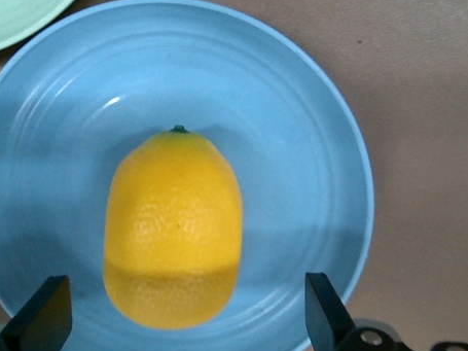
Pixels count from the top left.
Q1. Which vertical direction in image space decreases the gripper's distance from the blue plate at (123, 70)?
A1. up

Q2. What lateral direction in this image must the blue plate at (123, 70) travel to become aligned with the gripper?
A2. right

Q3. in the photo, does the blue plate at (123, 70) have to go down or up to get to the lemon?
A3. down

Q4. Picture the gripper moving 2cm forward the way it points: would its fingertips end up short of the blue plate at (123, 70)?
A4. yes

